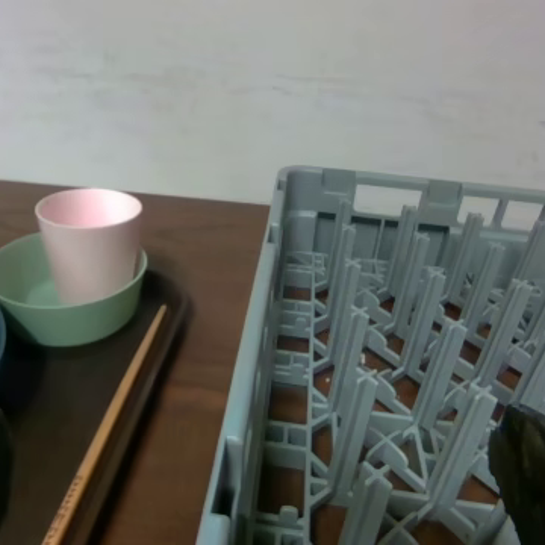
> Hooking the black tray seen at 58,380 and towing it rightward across the picture would take it which way, toward the centre or away from the centre?
toward the centre
> Assuming x increases rightward, does the black tray seen at 58,380 have a smaller x-coordinate than the image's centre pixel?
yes
